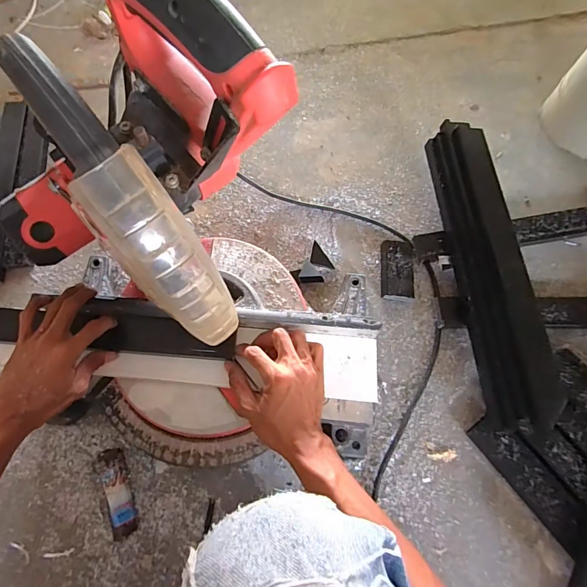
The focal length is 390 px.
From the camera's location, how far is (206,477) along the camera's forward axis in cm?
53.2

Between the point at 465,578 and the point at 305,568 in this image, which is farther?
the point at 465,578

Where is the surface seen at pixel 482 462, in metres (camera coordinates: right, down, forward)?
(0.243, 0.217, 0.555)

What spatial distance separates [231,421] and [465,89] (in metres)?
0.741

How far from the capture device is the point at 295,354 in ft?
1.480

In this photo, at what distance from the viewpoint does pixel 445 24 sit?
807mm

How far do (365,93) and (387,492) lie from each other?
2.223 feet

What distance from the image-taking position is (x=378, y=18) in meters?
0.803

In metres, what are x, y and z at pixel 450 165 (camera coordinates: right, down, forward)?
(0.246, -0.204, 0.629)

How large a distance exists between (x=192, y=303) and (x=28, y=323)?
0.304 meters

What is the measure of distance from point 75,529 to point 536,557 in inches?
22.45

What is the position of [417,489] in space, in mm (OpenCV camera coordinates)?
(156, 249, 542)

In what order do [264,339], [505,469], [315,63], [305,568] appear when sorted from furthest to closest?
[315,63]
[505,469]
[264,339]
[305,568]

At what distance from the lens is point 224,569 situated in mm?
190

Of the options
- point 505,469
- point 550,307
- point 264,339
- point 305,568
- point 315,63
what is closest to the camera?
point 305,568

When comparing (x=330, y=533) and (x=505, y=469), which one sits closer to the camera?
(x=330, y=533)

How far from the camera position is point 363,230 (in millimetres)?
659

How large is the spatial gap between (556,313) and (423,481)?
1.009 ft

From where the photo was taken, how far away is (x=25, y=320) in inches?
16.39

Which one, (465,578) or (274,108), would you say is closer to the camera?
(274,108)

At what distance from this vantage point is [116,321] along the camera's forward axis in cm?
47.4

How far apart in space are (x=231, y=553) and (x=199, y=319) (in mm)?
122

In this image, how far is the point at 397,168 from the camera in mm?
699
